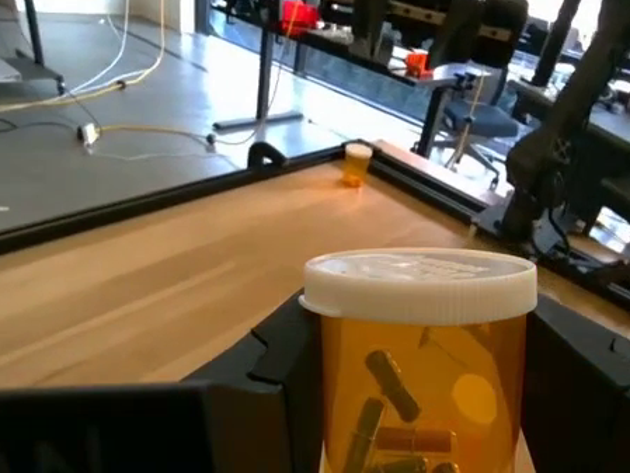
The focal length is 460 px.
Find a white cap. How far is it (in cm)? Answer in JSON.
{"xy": [401, 285], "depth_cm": 7.4}
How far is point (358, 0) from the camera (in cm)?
39.0
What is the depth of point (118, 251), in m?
0.569
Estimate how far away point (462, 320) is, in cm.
7.5
